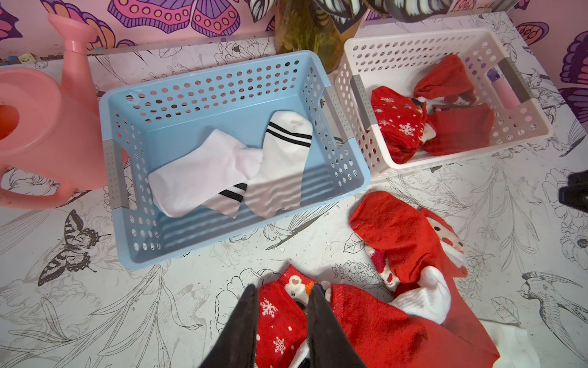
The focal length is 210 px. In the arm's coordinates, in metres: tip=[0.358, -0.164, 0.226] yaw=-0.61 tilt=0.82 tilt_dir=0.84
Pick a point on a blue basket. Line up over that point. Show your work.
Blue basket: pixel (160, 116)
Going straight down, the gripper lands at: (266, 271)
Offset right in the picture ≈ -0.170 m
Offset up in the picture ≈ 0.210 m
Picture right, in the arm's axes = (cos(yaw), sin(yaw)) = (cos(-0.61), sin(-0.61)) = (0.820, -0.573)
Picture up, in the arm's axes = (-sin(yaw), cos(yaw)) = (0.573, 0.820)
Move = offset right × picture right + offset up × picture up = -0.170 × (0.820, -0.573) + 0.210 × (0.573, 0.820) = (-0.019, 0.270) m
Goal = tip + move = (0.358, -0.164) + (-0.019, 0.270) = (0.339, 0.106) m
Length of the move = √((-0.019)² + 0.270²) = 0.271 m
Lined up before moving (within 0.02 m)? 0.271 ≥ 0.02, so no
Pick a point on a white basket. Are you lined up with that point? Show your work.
White basket: pixel (390, 62)
Going straight down, the gripper lands at: (266, 271)
Offset right in the picture ≈ 0.223 m
Offset up in the picture ≈ 0.340 m
Picture right, in the arm's axes = (cos(yaw), sin(yaw)) = (cos(-0.61), sin(-0.61)) = (0.820, -0.573)
Picture up, in the arm's axes = (-sin(yaw), cos(yaw)) = (0.573, 0.820)
Move = offset right × picture right + offset up × picture up = 0.223 × (0.820, -0.573) + 0.340 × (0.573, 0.820) = (0.378, 0.151) m
Goal = tip + move = (0.358, -0.164) + (0.378, 0.151) = (0.736, -0.013) m
Length of the move = √(0.378² + 0.151²) = 0.407 m
Lined up (within 0.02 m)? 0.407 ≥ 0.02, so no
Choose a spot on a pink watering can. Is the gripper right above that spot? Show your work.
Pink watering can: pixel (50, 116)
Going straight down, the gripper lands at: (266, 271)
Offset right in the picture ≈ -0.223 m
Offset up in the picture ≈ 0.142 m
Picture right, in the arm's axes = (cos(yaw), sin(yaw)) = (cos(-0.61), sin(-0.61)) = (0.820, -0.573)
Picture up, in the arm's axes = (-sin(yaw), cos(yaw)) = (0.573, 0.820)
Move = offset right × picture right + offset up × picture up = -0.223 × (0.820, -0.573) + 0.142 × (0.573, 0.820) = (-0.101, 0.244) m
Goal = tip + move = (0.358, -0.164) + (-0.101, 0.244) = (0.257, 0.080) m
Length of the move = √((-0.101)² + 0.244²) = 0.264 m
Lined up (within 0.02 m)? 0.264 ≥ 0.02, so no
